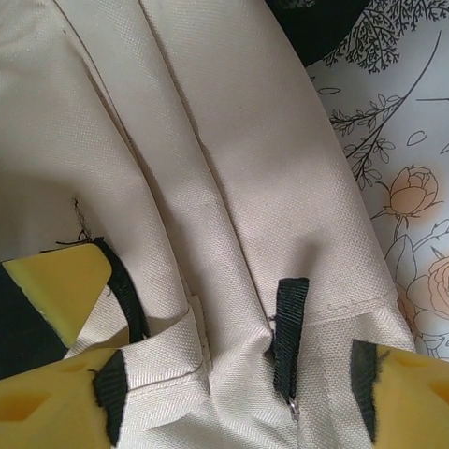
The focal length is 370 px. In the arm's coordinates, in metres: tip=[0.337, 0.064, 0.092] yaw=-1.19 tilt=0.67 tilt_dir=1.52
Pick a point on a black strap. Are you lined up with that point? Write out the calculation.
Black strap: at (292, 292)
Where the gripper would land, going straight down: (300, 315)
Error right in the picture ≈ -0.004 m
Error up in the picture ≈ 0.007 m
Picture right, in the arm's axes = (cos(yaw), sin(yaw)) = (cos(-1.19), sin(-1.19)) = (0.372, -0.928)
Picture up, in the arm's axes = (-sin(yaw), cos(yaw)) = (0.928, 0.372)
Move = error right × picture right + error up × picture up = -0.004 × (0.372, -0.928) + 0.007 × (0.928, 0.372) = (0.005, 0.006) m
Target = tip + move = (0.337, 0.064) + (0.005, 0.006) = (0.342, 0.070) m
Distance to move = √(0.005² + 0.006²) = 0.008 m
Lined up (within 0.02 m)? 0.008 < 0.02, so yes
